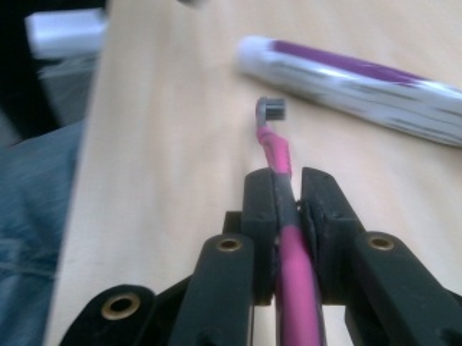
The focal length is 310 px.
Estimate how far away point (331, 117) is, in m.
0.216
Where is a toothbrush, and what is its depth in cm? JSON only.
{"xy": [298, 293], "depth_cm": 6.6}
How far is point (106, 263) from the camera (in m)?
0.165
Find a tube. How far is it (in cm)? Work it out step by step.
Location: (406, 103)
Opposite edges: (387, 125), (403, 73)
Size in the image = √((403 - 387)² + (125 - 73)²) = 54 px
True size ≈ 3.4 cm
Distance = focal length · true size / size in the image = 310 · 3.4 / 54 = 19.5 cm
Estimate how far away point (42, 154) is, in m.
0.273
